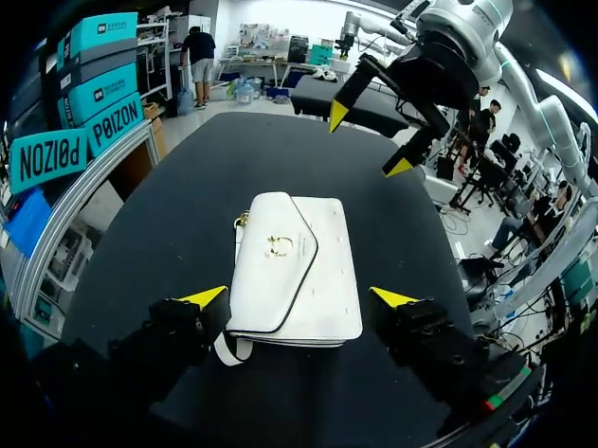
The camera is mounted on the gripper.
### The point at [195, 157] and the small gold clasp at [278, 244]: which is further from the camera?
The point at [195, 157] is the more distant one.

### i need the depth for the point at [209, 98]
The depth is 312.4 cm.

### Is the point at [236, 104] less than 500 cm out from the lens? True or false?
True.

